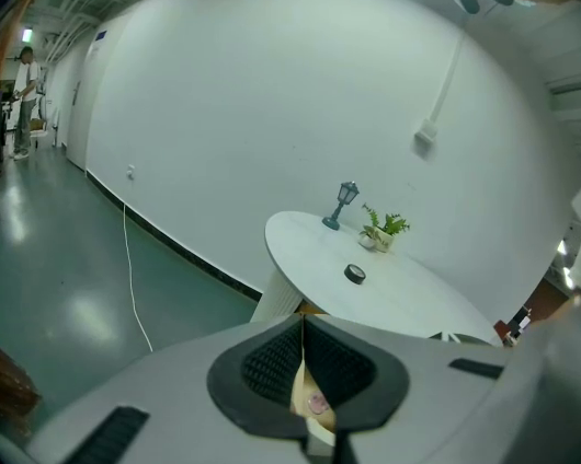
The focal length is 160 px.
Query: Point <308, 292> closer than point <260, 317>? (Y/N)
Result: Y
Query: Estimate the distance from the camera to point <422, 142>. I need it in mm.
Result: approximately 597 millimeters
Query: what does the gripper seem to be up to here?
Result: maybe holding or picking up a pale object, hard to tell
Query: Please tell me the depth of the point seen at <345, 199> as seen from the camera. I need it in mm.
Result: approximately 583 millimeters
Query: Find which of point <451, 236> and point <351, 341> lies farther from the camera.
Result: point <451, 236>
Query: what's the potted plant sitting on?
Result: the white round-edged table
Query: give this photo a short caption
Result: gripper camera view of a white room
